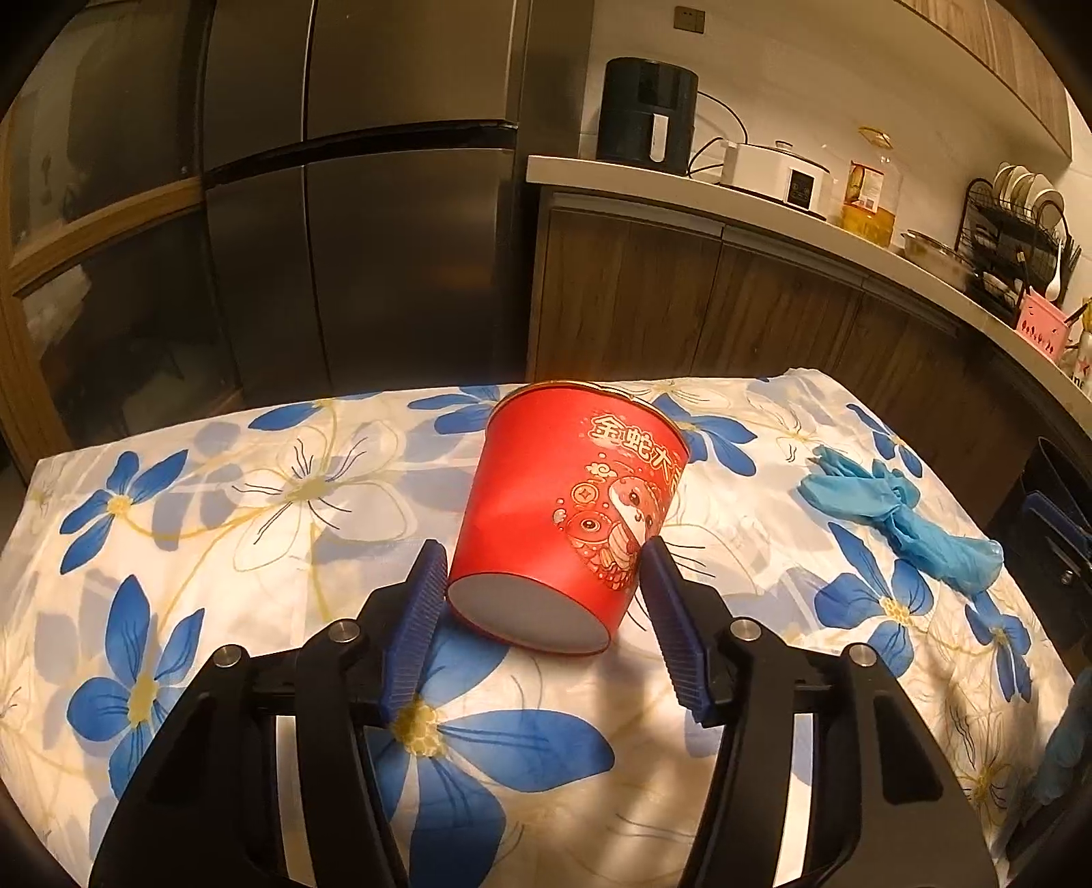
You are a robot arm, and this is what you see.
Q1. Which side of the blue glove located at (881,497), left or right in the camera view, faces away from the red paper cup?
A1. right

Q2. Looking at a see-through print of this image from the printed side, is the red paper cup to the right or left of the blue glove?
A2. left

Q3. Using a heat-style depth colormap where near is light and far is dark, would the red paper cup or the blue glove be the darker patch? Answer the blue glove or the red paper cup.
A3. the blue glove

